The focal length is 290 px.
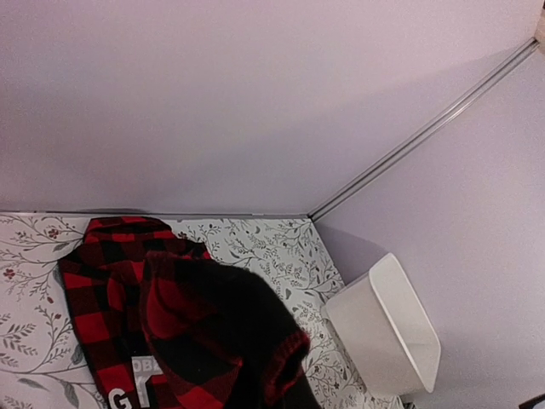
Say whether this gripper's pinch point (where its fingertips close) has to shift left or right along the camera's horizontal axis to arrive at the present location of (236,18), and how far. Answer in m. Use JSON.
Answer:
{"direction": "left", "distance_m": 0.035}

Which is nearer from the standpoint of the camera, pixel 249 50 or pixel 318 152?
pixel 249 50

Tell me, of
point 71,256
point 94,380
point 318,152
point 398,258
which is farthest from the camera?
point 398,258

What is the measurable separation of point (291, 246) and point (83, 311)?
1.776 ft

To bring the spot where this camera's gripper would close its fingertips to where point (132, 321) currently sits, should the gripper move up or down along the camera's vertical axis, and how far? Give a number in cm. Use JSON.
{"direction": "down", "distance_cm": 11.1}

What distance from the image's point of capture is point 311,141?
1.803ft

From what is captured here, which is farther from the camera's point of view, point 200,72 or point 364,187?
point 364,187

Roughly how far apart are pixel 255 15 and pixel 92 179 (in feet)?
0.99

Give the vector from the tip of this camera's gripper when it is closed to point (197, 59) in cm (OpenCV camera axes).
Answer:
(-7.8, -20.4, 18.8)

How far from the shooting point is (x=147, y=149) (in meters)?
0.36

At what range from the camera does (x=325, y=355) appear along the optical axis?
0.59 m

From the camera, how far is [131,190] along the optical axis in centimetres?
42.3

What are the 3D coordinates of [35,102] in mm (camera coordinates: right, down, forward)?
(-238, -99, 217)

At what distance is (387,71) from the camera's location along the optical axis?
1.447 feet

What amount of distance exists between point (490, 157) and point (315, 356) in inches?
27.31

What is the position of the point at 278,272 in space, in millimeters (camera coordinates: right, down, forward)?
(21, 165, 656)

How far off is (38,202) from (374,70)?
56.0 cm

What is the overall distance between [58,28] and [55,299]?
31.6cm

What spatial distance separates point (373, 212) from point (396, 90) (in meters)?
0.44

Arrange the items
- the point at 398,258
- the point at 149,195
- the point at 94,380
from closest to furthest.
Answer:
the point at 94,380
the point at 149,195
the point at 398,258

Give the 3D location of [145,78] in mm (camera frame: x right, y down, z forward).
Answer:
(-132, -129, 271)

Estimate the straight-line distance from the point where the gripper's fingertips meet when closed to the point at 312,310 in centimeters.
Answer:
61.3

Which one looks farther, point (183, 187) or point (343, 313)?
point (343, 313)

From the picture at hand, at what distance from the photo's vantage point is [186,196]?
0.52m

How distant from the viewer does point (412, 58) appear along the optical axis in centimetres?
43.4

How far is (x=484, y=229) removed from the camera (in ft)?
2.13

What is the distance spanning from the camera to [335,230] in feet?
3.08
